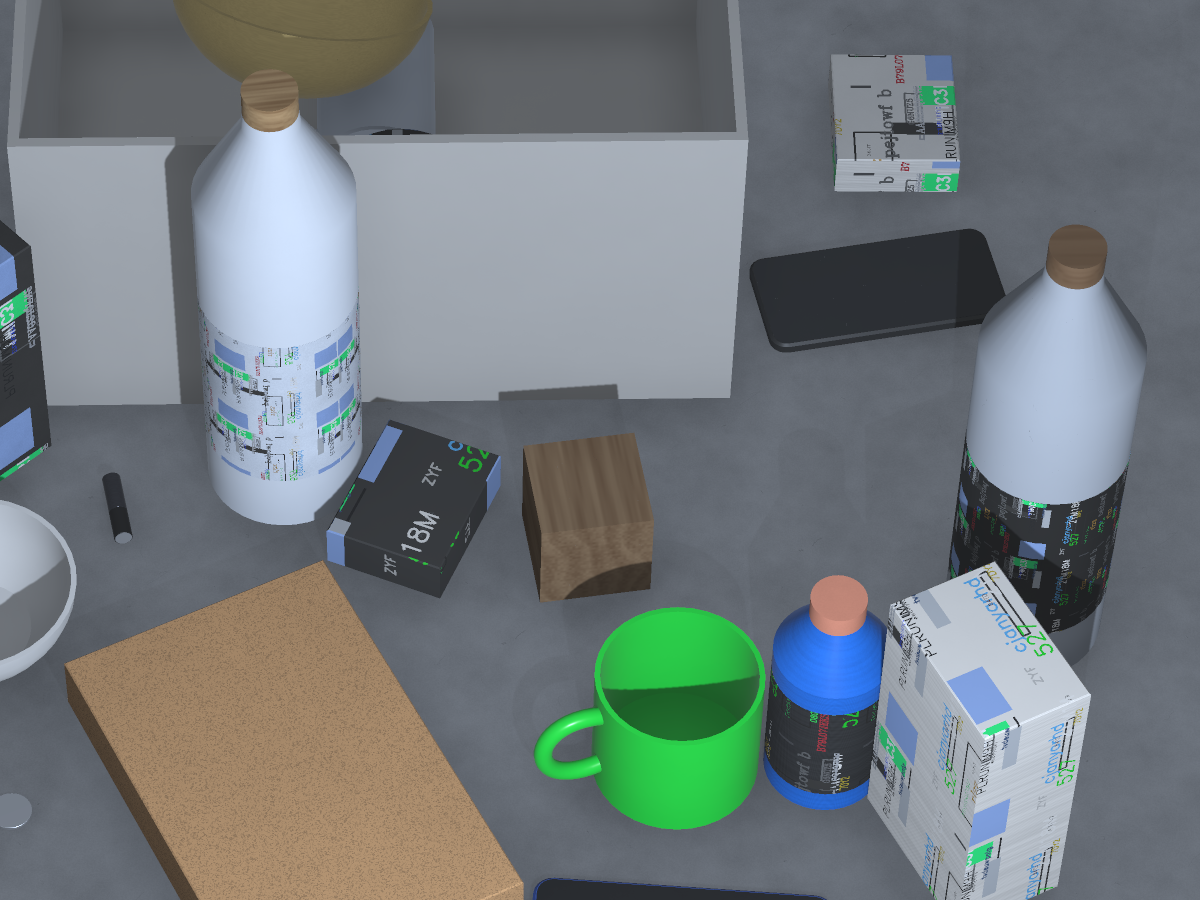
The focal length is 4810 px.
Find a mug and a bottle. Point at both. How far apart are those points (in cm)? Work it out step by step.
Mug: pixel (669, 719), depth ≈ 263.0 cm
Bottle: pixel (278, 311), depth ≈ 256.9 cm
Gap in the image plane ≈ 30.5 cm
Depth gap = 263.0 - 256.9 = 6.1 cm
Straight-line distance = √(gap in the image plane² + depth gap²) = √(30.5² + 6.1²) = 31.1 cm
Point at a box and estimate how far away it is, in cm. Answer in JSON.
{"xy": [976, 740], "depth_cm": 242.7}
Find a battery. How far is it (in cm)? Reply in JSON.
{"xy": [117, 508], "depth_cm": 270.4}
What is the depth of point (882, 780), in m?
2.573
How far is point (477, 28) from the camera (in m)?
2.954
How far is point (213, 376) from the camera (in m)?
2.639
